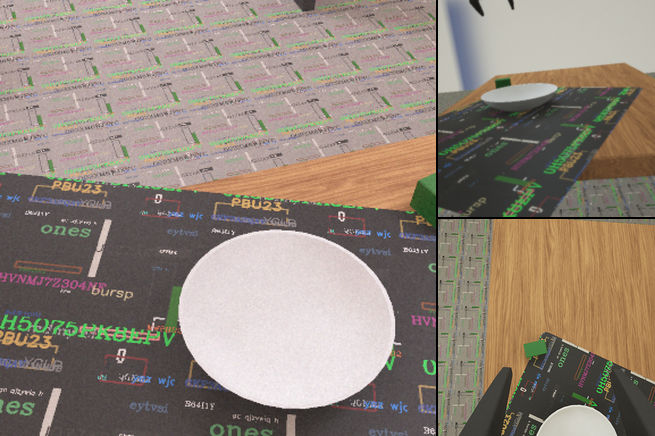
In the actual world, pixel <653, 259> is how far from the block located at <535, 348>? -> 37.6cm
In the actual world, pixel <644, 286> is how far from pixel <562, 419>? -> 35.9cm
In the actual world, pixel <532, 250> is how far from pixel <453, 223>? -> 131.1cm
